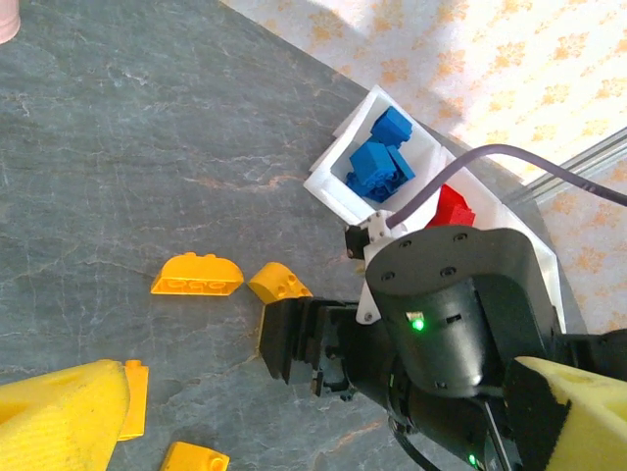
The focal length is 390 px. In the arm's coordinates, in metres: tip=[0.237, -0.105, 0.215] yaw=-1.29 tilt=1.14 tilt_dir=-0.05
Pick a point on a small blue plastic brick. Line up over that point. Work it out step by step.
Small blue plastic brick: pixel (390, 130)
Where the gripper would land: (133, 442)
Gap right in the image ≈ 0.210 m
Gap up in the image ≈ 0.352 m
Image right, in the arm's axes = (cos(yaw), sin(yaw)) = (cos(-1.29), sin(-1.29)) = (0.277, -0.961)
Image up, in the arm's axes = (-sin(yaw), cos(yaw)) = (0.961, 0.277)
Move = gap right × image right + gap up × image up = 0.210 × (0.277, -0.961) + 0.352 × (0.961, 0.277) = (0.396, -0.104) m
New position = tip + move = (0.237, -0.105) + (0.396, -0.104) = (0.633, -0.209) m
Distance to move = √(0.396² + (-0.104)²) = 0.409 m
Lined up to begin with (within 0.02 m)? 0.409 ≥ 0.02, so no
